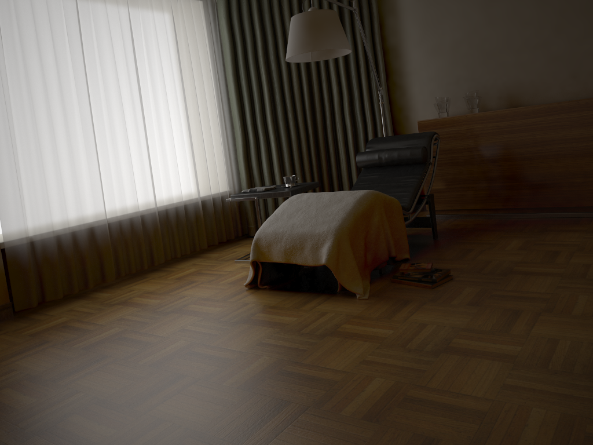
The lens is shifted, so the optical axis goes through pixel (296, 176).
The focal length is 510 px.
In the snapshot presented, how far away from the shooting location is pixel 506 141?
4162mm

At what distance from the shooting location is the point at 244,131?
4762 millimetres

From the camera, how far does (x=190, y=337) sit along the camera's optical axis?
8.08 ft

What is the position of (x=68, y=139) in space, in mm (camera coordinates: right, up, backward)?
(-1544, 247, -3458)

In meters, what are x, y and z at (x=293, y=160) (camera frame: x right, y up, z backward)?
(-0.03, 0.15, -4.85)

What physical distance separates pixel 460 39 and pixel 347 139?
1382 millimetres

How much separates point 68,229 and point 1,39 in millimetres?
1264

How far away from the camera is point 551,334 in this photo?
6.55ft

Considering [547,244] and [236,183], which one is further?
[236,183]

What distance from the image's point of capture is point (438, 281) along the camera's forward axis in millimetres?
2746

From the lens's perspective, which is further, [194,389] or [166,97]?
[166,97]

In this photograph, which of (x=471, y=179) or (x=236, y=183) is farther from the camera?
(x=236, y=183)

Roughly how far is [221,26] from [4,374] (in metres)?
3.35

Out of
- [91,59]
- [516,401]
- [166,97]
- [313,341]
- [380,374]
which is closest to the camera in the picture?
[516,401]

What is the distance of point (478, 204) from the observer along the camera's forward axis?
4.36m

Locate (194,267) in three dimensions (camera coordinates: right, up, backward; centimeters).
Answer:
(-78, -70, -391)

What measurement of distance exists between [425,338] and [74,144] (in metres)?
2.66

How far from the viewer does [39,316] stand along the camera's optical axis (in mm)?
3141

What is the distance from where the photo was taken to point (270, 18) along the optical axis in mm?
4714

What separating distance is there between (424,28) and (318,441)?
165 inches

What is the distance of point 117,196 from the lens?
3.79 m

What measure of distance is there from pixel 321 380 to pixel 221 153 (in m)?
3.04

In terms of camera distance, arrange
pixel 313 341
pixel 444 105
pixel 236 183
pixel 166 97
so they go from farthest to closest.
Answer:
pixel 236 183
pixel 444 105
pixel 166 97
pixel 313 341
